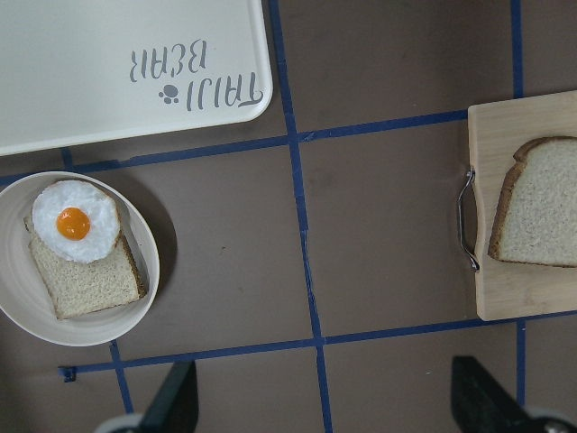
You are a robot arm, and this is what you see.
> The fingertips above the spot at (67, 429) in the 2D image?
Yes.
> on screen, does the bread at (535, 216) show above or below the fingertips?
Above.
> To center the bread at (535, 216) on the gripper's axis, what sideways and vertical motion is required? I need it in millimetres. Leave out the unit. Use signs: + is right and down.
(245, -26)
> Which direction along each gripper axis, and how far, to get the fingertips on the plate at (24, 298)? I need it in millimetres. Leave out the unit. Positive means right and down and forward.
(-316, 70, 310)
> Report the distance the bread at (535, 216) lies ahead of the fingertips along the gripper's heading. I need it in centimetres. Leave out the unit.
28.5
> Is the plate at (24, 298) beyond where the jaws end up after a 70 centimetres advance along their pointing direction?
No.
